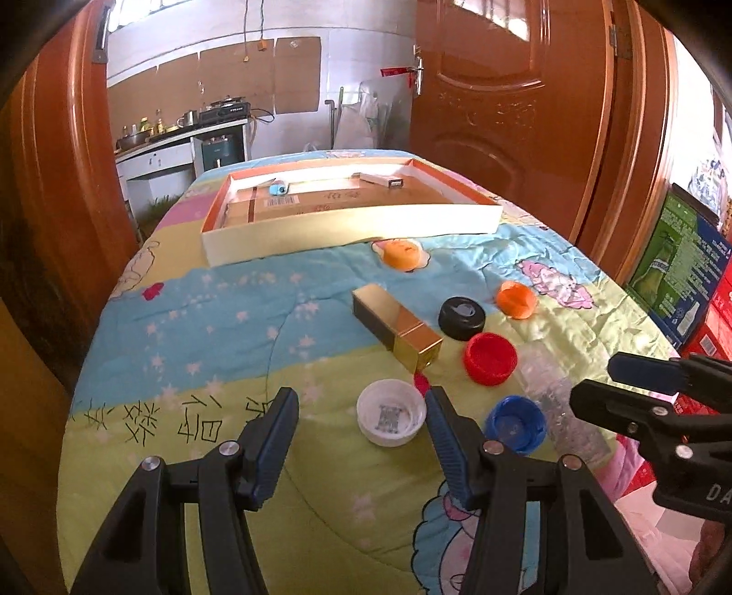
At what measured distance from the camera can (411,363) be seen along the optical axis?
144 millimetres

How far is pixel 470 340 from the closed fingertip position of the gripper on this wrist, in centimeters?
6.7

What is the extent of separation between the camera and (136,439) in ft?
0.32

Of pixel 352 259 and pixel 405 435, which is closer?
pixel 405 435

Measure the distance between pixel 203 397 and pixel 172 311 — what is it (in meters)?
0.08

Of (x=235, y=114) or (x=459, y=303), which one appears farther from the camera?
(x=235, y=114)

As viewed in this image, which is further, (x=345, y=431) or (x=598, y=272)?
(x=598, y=272)

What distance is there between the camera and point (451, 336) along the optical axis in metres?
0.16

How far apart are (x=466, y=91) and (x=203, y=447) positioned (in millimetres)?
1030

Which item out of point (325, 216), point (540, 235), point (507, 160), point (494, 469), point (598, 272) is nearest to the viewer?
point (494, 469)

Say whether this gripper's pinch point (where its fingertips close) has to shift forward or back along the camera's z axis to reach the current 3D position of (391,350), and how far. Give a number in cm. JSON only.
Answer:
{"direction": "forward", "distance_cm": 2.5}

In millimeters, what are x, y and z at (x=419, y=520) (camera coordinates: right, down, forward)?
(23, 81, 91)

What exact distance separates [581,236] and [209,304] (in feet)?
2.43

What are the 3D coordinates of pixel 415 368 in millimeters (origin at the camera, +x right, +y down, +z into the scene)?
(27, 25, 144)

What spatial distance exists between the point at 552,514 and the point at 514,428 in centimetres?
7.1

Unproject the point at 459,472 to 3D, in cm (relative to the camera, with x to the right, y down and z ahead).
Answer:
(2.8, 4.5, 7.1)

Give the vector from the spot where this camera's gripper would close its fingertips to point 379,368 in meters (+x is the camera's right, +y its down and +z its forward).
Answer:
(0.009, -0.009, 0.018)

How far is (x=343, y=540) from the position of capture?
0.08 m

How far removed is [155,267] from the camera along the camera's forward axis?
0.21 m

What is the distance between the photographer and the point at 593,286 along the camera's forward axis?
22.6 centimetres

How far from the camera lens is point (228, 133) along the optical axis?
127.8 cm

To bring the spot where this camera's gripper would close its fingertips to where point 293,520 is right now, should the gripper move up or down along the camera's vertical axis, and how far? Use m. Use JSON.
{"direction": "down", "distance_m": 0.045}

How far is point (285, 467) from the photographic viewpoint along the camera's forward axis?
4.16 inches

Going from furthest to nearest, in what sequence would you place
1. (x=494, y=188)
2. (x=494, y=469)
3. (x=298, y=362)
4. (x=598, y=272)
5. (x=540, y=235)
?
(x=494, y=188), (x=540, y=235), (x=598, y=272), (x=298, y=362), (x=494, y=469)

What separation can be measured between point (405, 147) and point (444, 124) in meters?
0.72

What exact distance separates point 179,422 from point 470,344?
0.16 metres

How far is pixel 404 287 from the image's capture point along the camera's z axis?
0.20 meters
